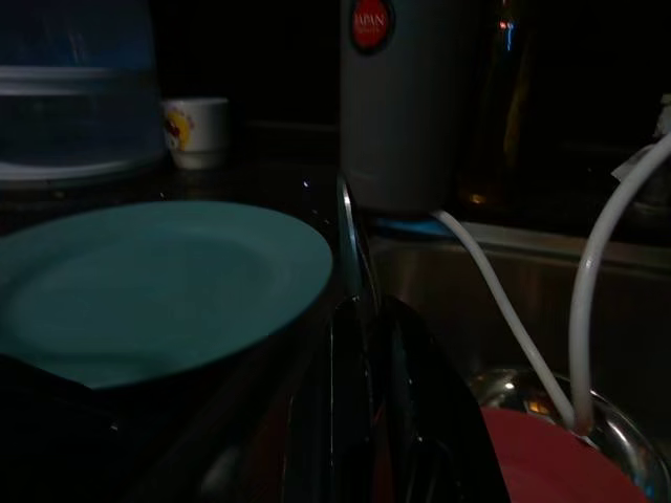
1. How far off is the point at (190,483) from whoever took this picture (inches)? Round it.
6 in.
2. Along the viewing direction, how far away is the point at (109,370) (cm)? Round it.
17 cm.
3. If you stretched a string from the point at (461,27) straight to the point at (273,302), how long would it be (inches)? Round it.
11 in.
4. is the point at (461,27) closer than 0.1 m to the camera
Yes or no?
No.
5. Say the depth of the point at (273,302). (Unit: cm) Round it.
23 cm.
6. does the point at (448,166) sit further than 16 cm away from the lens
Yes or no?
Yes.
